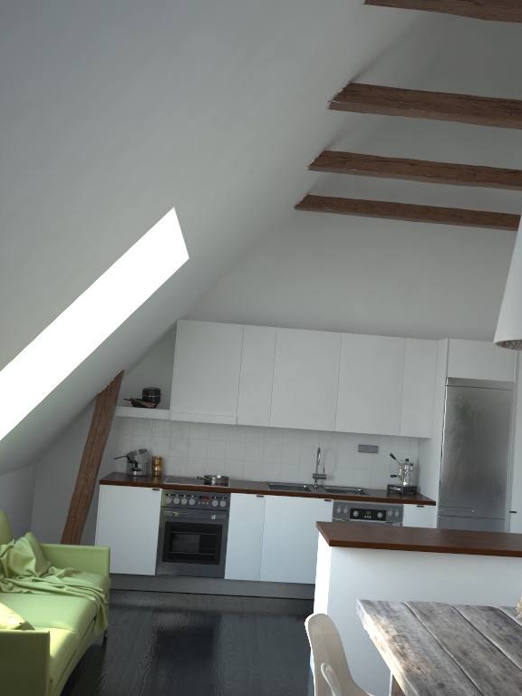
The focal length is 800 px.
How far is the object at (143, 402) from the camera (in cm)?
742.6
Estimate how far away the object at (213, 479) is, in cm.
729.9
